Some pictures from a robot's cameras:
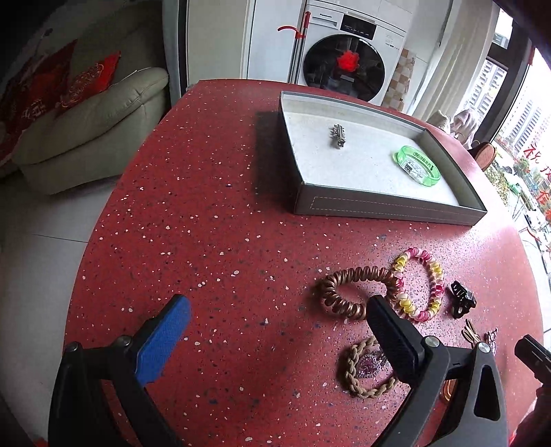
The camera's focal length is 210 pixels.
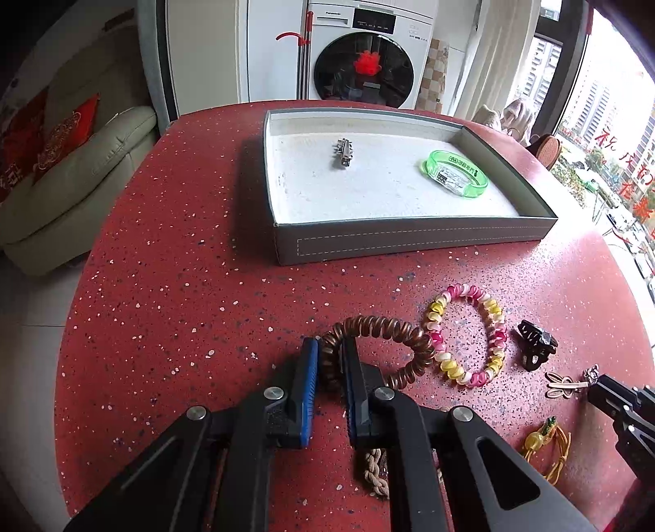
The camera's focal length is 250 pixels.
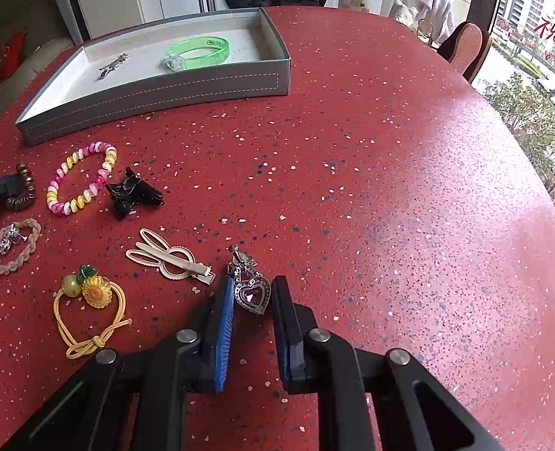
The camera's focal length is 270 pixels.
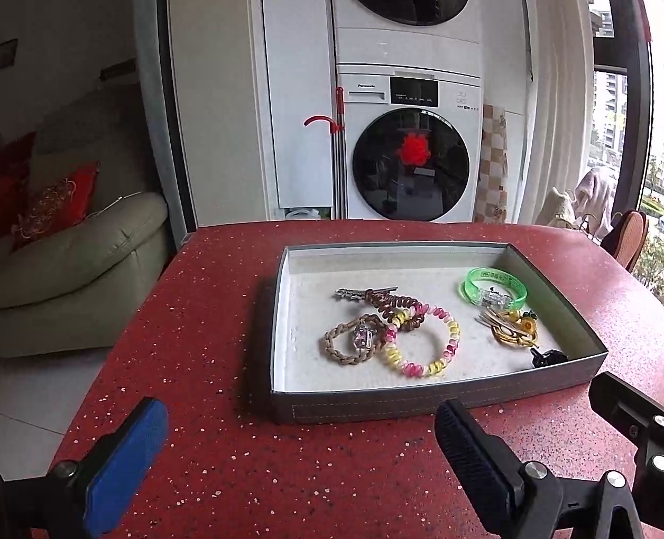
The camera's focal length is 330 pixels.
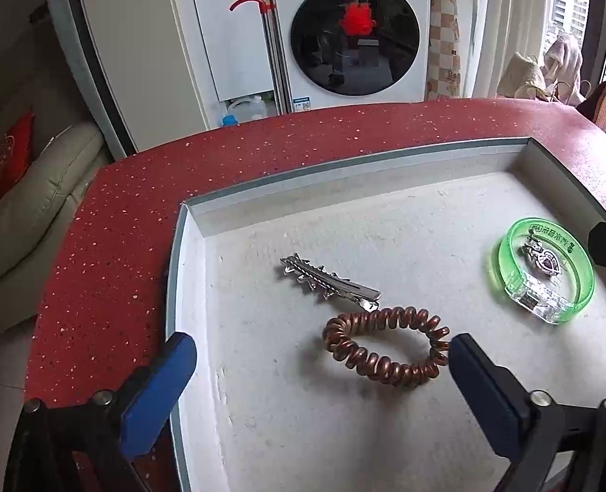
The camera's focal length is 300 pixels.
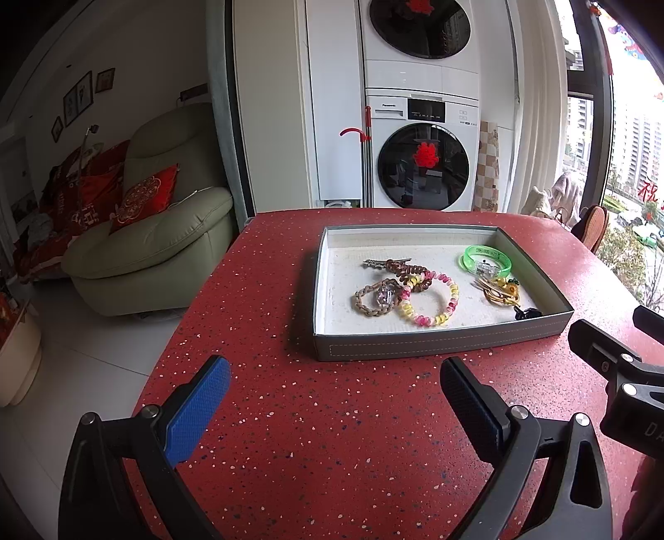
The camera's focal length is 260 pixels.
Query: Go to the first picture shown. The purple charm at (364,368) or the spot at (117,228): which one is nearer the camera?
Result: The purple charm at (364,368).
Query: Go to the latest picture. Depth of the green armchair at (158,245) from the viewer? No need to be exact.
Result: 78cm.
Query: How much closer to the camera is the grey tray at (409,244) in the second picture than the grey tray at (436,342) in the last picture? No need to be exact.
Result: 4cm.
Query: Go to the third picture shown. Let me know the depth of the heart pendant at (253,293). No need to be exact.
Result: 13cm.
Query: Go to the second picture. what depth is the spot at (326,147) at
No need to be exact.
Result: 26cm.
